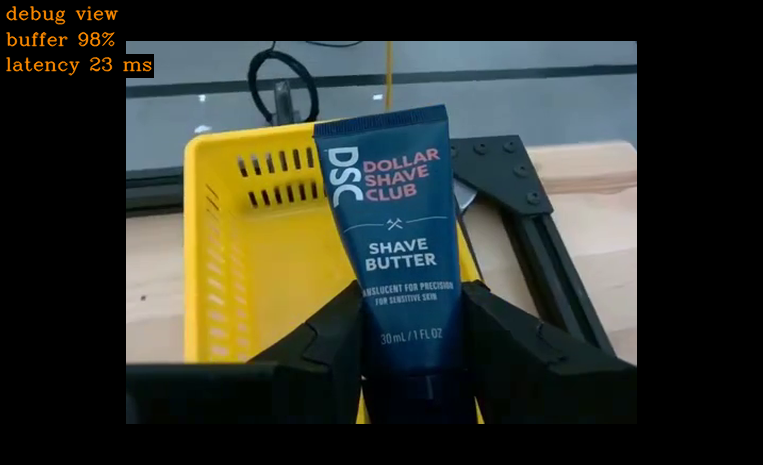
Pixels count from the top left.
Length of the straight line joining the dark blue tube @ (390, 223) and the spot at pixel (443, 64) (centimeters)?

155.0

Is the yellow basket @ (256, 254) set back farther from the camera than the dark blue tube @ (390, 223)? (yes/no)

yes

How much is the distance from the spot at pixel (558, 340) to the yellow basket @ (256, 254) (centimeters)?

16.1

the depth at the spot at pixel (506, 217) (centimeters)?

21.8

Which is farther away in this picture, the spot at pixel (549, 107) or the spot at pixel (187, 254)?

spot at pixel (549, 107)

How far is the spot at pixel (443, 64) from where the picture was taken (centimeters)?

144.3

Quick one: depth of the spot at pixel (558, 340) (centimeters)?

6.7

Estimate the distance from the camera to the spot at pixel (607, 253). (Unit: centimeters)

22.2

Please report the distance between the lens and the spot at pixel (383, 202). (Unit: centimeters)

8.5

